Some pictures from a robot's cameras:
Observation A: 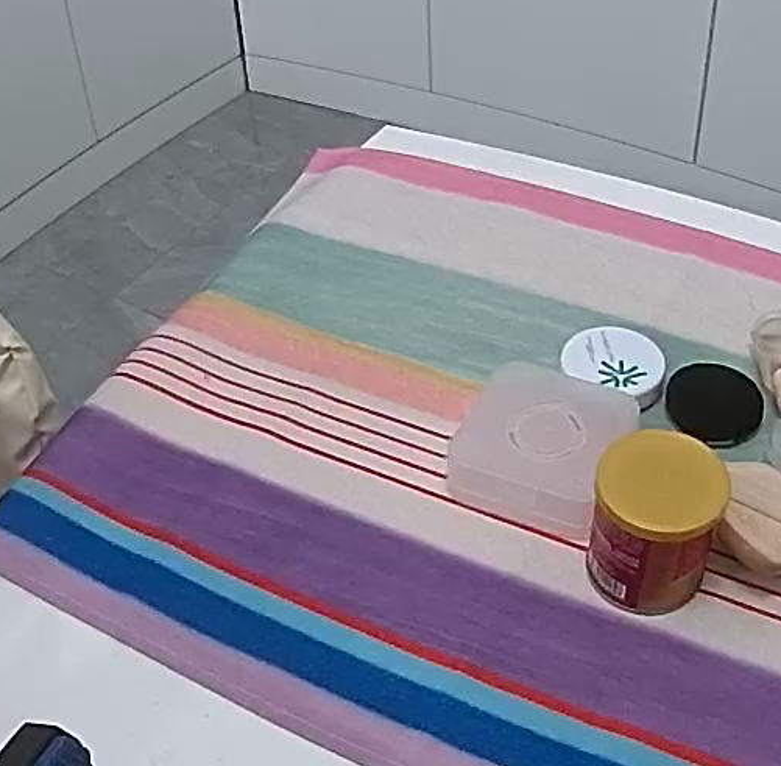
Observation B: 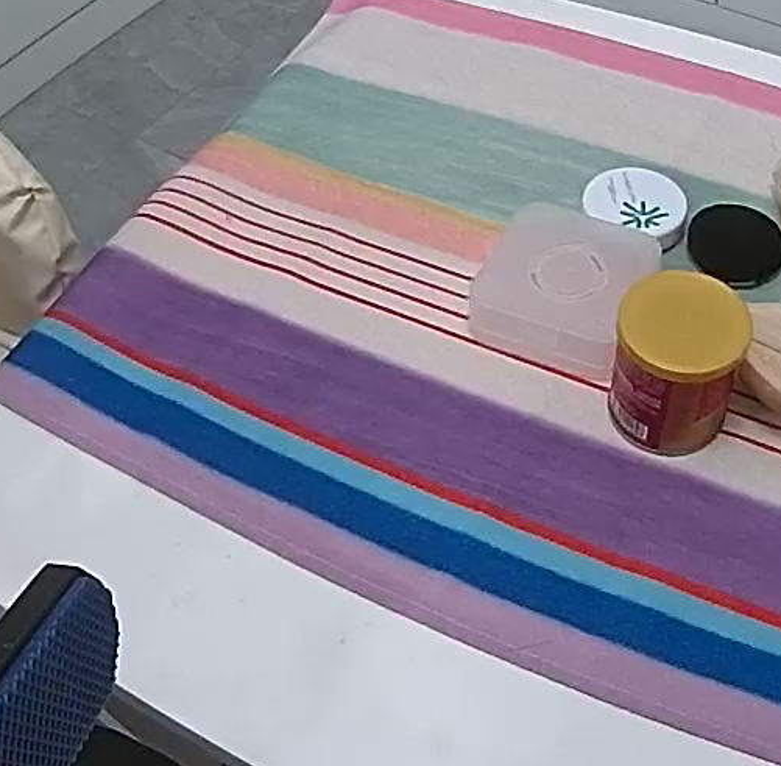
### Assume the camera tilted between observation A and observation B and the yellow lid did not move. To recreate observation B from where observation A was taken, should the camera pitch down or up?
down

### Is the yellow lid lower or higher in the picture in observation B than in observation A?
higher

